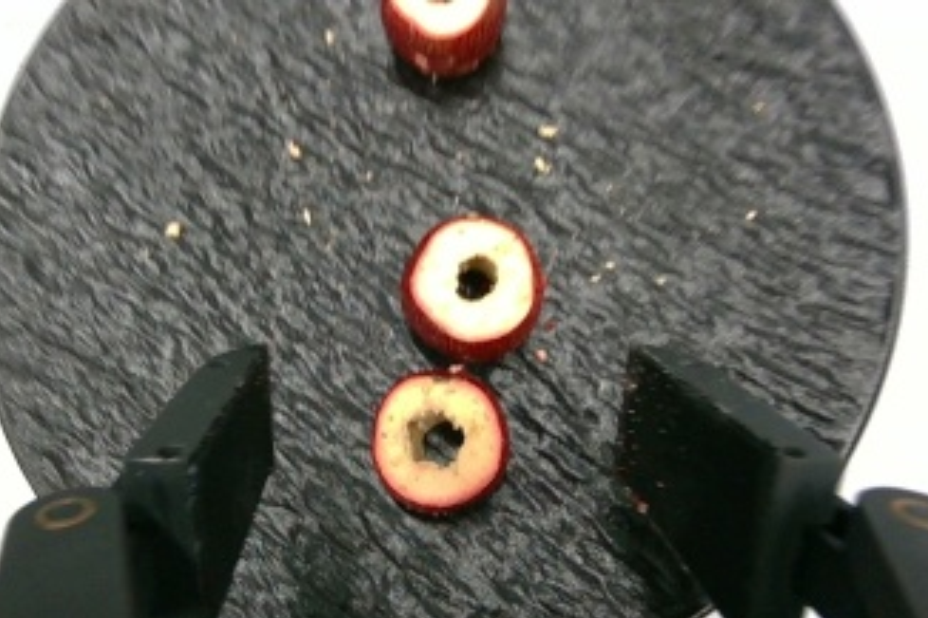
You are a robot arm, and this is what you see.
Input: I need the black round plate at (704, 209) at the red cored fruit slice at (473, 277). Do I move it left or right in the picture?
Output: Left.
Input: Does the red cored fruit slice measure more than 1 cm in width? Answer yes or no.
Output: Yes.
